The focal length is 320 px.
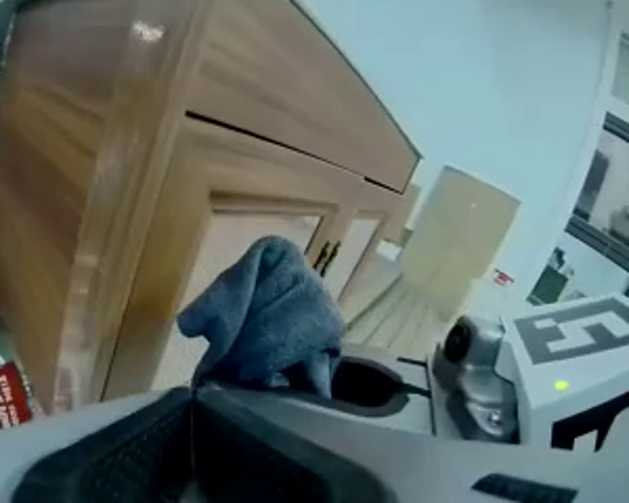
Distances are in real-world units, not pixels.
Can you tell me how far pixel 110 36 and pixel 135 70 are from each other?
39 millimetres

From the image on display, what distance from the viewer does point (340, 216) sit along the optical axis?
36.3cm

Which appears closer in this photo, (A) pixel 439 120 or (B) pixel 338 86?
(B) pixel 338 86

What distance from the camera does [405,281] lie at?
2.447 metres

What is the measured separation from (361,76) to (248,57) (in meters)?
0.136

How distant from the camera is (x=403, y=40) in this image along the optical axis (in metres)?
2.513

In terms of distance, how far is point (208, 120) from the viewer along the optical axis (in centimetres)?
13.0

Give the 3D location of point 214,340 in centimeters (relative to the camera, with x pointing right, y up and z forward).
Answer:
(-3.8, -3.6, 12.1)

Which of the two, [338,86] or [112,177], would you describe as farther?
[338,86]

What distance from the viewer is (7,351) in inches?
10.29

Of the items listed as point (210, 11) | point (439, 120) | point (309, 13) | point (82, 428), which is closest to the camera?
point (82, 428)

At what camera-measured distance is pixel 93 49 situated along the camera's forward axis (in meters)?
0.123

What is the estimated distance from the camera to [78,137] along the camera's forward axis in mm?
134

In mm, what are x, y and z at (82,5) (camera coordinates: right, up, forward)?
(-129, 158, 126)

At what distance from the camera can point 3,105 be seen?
0.205 m

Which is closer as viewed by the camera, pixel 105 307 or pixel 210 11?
pixel 210 11

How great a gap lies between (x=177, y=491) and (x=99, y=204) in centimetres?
13.1

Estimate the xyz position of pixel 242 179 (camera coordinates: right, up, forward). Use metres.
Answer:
(-0.040, 0.042, 0.175)

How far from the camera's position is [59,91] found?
0.469 feet

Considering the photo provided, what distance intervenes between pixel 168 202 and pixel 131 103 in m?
0.049

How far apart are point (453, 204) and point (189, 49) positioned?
8.676 ft

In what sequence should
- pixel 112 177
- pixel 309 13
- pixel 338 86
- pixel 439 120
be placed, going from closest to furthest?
1. pixel 112 177
2. pixel 309 13
3. pixel 338 86
4. pixel 439 120

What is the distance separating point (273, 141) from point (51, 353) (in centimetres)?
22.4
